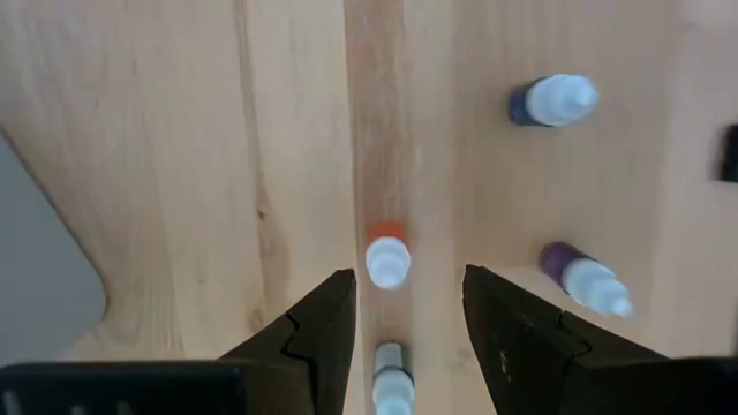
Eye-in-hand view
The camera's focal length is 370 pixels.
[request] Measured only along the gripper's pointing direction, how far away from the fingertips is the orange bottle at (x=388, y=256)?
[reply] 3.7 cm
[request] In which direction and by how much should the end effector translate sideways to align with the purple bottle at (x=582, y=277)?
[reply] 7.3 cm to the right
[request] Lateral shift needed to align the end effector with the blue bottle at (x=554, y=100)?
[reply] 5.4 cm to the right
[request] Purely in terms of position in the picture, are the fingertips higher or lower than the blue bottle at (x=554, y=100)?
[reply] lower
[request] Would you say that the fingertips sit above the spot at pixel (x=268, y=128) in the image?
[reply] no
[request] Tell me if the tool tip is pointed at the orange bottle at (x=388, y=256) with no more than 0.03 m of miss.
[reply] yes
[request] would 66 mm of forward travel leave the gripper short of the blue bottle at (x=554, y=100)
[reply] no
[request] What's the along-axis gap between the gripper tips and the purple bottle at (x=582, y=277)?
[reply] 3.3 cm
